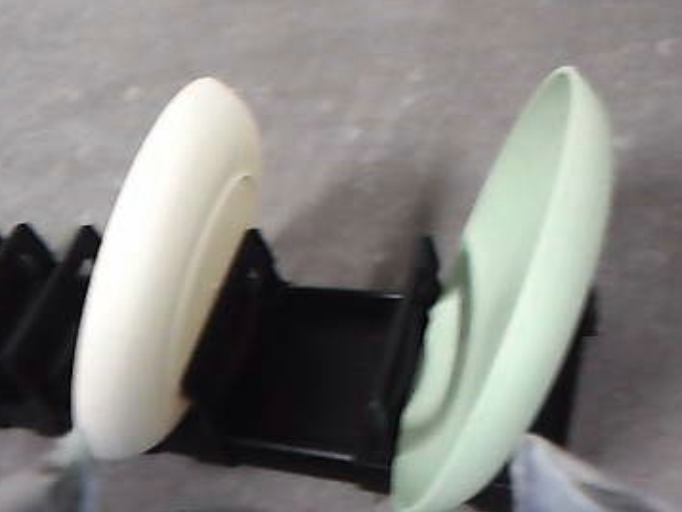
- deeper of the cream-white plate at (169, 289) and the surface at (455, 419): the surface at (455, 419)
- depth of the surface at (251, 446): 44.9 centimetres
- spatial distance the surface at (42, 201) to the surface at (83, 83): 14.3 centimetres
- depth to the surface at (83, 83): 76.7 centimetres
